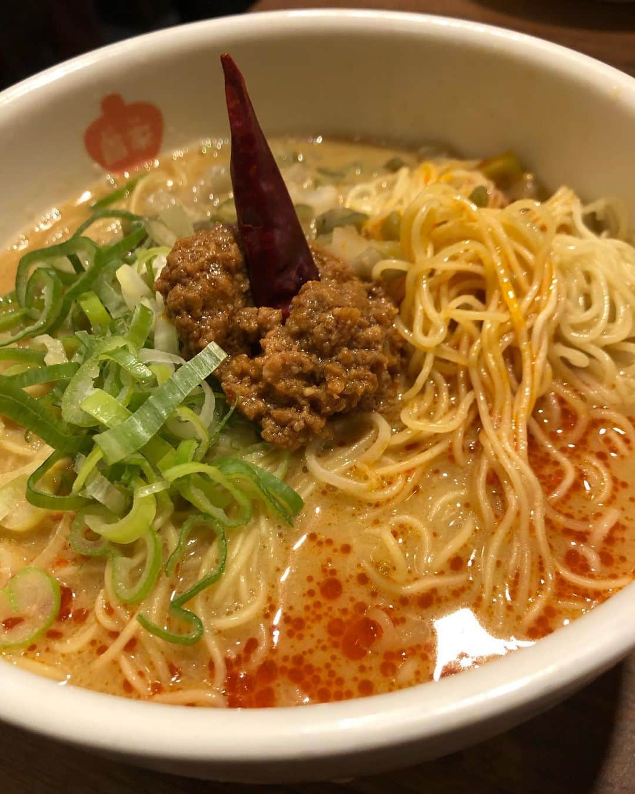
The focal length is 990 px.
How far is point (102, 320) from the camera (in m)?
0.225
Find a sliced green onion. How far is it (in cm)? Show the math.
Location: (159, 406)
Edges: (104, 456), (219, 349)
Size in the image = sqrt((219 - 104)^2 + (456 - 349)^2) = 157 px
Actual size: about 3.2 cm
Distance from the camera = focal length * actual size / size in the image = 990 * 3.2 / 157 = 20.2 cm
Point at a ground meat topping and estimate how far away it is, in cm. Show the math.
Location: (291, 353)
Edges: (163, 272), (391, 398)
Size in the image = sqrt((391 - 163)^2 + (398 - 272)^2) = 260 px
Actual size: about 5.7 cm
Distance from the camera = focal length * actual size / size in the image = 990 * 5.7 / 260 = 21.7 cm
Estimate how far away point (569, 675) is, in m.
0.159
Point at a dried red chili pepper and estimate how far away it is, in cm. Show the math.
Location: (263, 204)
Edges: (226, 52), (287, 312)
Size in the image = sqrt((287 - 226)^2 + (312 - 52)^2) = 267 px
Actual size: about 5.9 cm
Distance from the camera = focal length * actual size / size in the image = 990 * 5.9 / 267 = 21.9 cm
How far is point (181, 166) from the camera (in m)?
0.286
